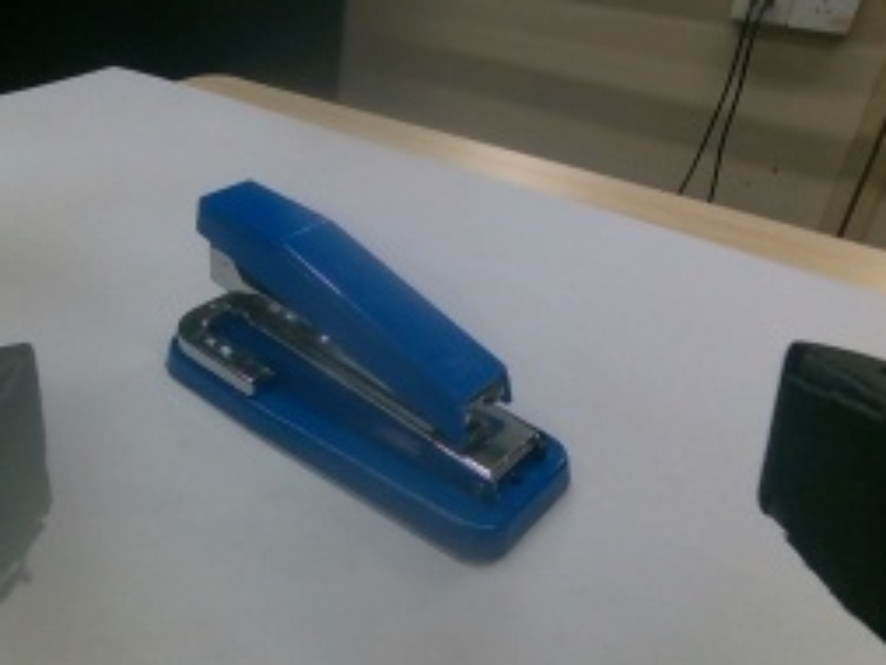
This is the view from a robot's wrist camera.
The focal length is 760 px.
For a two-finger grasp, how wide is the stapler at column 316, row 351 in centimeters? About 5.8 centimetres
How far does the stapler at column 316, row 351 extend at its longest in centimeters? About 12.9 centimetres
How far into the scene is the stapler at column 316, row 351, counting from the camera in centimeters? About 23.1 centimetres
